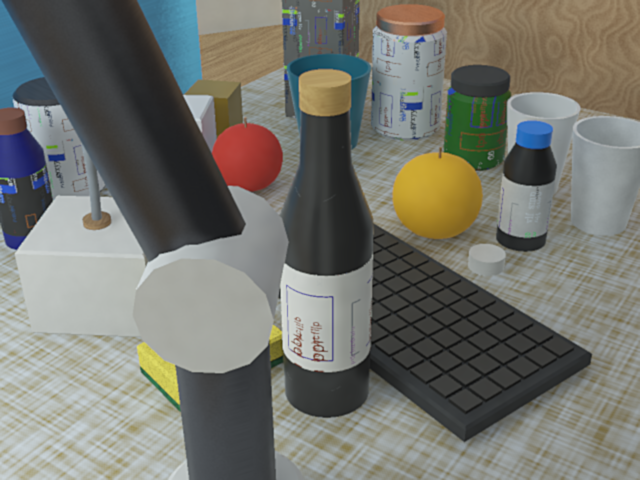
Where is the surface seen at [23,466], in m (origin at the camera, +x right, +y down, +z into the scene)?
(-0.189, 0.145, 0.552)

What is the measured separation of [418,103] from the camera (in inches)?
37.51

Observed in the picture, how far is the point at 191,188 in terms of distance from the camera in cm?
37.0

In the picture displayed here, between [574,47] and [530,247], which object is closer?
[530,247]

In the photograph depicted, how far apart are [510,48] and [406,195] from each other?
0.515 meters

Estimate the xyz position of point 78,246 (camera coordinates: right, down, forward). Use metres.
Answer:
(-0.179, 0.005, 0.639)

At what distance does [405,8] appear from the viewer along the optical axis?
3.140ft

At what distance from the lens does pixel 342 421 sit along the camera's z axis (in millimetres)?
585

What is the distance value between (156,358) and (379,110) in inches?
18.54

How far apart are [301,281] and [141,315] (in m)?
0.166

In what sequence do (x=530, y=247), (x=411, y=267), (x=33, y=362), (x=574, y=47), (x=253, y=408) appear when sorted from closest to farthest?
(x=253, y=408)
(x=33, y=362)
(x=411, y=267)
(x=530, y=247)
(x=574, y=47)

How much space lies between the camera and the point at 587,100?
1153 mm

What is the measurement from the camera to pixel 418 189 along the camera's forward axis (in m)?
0.751

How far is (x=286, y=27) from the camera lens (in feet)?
3.236

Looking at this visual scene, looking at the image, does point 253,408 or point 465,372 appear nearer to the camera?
point 253,408

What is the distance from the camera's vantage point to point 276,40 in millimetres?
4195

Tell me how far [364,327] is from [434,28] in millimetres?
464

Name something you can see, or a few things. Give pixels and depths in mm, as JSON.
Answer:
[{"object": "cap", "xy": [486, 259], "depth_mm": 735}, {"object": "bottle", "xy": [527, 189], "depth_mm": 740}]
